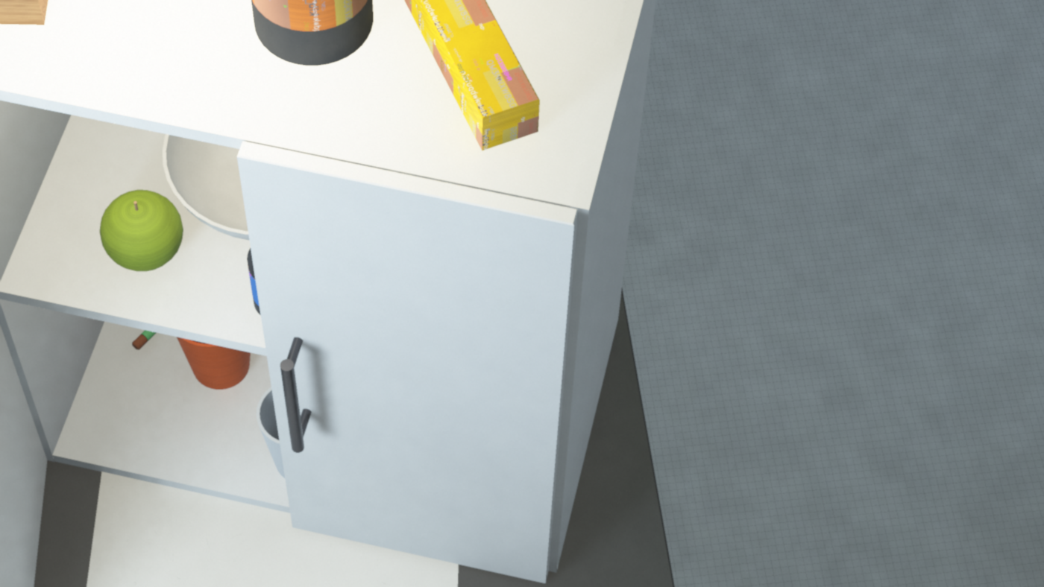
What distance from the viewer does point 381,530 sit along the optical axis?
200.2cm

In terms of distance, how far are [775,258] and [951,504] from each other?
47.3 centimetres

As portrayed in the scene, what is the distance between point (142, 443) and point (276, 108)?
0.61 m

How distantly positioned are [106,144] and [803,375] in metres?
1.56

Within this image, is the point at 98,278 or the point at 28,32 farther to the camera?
the point at 98,278

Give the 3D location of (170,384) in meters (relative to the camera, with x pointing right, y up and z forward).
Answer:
(-0.340, -0.088, 2.109)

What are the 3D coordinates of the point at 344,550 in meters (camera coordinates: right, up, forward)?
(-0.165, -0.240, 2.034)

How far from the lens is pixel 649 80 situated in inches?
138.22

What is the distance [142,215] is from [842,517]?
5.168 feet

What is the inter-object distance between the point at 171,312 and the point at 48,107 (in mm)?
290

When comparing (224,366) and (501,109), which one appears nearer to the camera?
(501,109)

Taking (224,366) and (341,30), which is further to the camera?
(224,366)

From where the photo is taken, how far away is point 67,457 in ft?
6.77

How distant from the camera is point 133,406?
209.5 centimetres

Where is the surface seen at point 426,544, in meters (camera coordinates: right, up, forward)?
(-0.088, -0.231, 2.006)

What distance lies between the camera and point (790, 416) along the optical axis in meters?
3.19

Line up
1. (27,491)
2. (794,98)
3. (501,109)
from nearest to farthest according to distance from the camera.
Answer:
(501,109) → (27,491) → (794,98)

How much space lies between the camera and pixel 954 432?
318.3cm

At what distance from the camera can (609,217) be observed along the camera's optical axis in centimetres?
174.4

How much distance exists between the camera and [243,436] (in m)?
2.08

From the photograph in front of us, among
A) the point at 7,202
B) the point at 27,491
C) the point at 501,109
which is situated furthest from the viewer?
the point at 27,491

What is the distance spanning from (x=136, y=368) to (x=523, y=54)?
69.4 centimetres

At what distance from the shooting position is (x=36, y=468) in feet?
6.63
